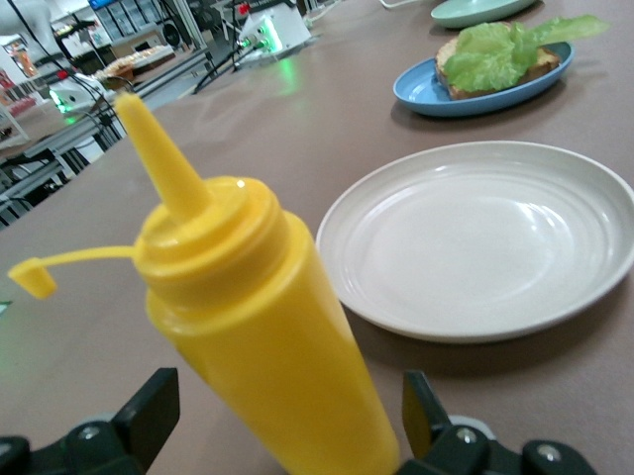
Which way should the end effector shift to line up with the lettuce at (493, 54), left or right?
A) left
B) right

B

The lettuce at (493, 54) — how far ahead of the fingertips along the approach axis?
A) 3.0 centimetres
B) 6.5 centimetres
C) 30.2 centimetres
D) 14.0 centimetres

C

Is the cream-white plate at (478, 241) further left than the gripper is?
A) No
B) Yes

A

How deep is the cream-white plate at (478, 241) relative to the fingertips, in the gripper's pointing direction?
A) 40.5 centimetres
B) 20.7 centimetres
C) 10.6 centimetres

C

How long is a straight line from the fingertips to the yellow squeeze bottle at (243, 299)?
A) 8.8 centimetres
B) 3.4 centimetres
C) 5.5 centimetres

A

